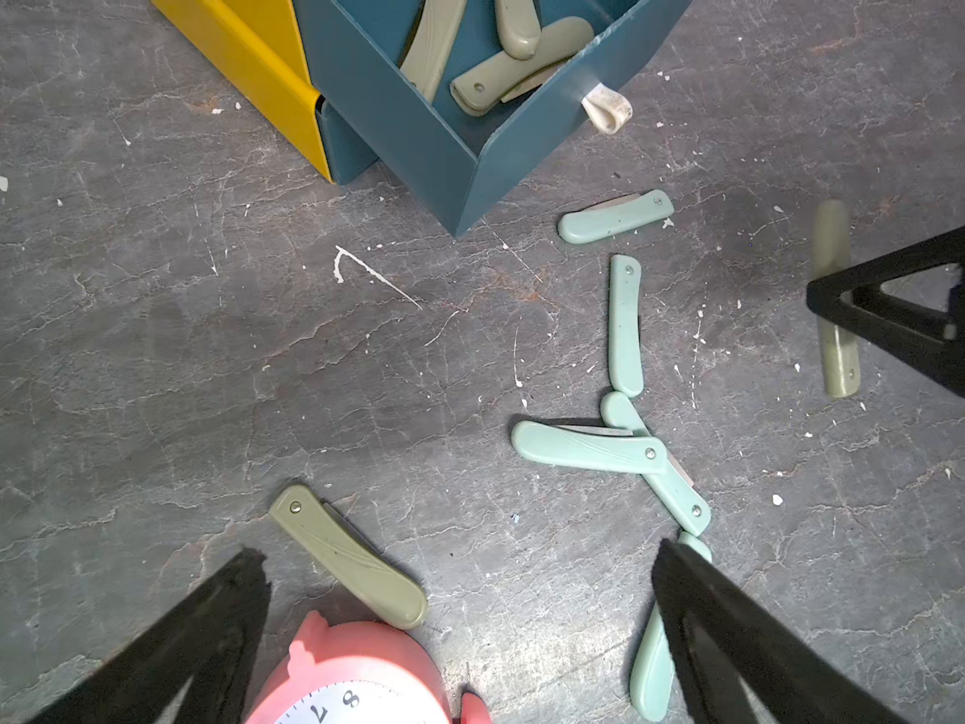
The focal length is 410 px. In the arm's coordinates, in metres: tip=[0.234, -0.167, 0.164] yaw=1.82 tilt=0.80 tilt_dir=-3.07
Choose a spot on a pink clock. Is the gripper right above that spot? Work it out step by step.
Pink clock: pixel (350, 683)
Where the gripper would land: (417, 522)
Error right in the picture ≈ -0.031 m
Error up in the picture ≈ -0.060 m
Picture right, in the arm's axes = (cos(yaw), sin(yaw)) = (cos(1.82), sin(1.82)) = (-0.247, 0.969)
Picture up, in the arm's axes = (-sin(yaw), cos(yaw)) = (-0.969, -0.247)
Move = error right · picture right + error up · picture up = -0.031 · (-0.247, 0.969) + (-0.060) · (-0.969, -0.247) = (0.066, -0.015) m
Target = tip + move = (0.234, -0.167) + (0.066, -0.015) = (0.300, -0.182) m
Length of the move = √(0.066² + (-0.015)²) = 0.068 m
Lined up (within 0.02 m)? 0.068 ≥ 0.02, so no
